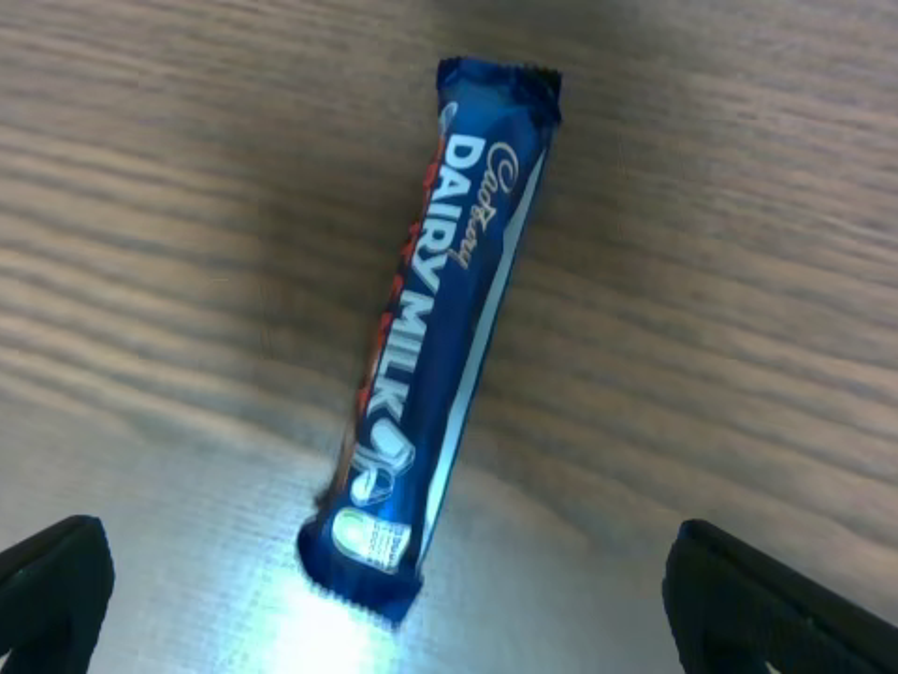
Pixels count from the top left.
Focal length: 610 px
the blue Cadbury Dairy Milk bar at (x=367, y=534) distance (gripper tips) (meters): 0.058
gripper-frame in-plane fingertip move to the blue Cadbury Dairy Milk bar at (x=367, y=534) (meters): left: 0.003 and down: 0.038
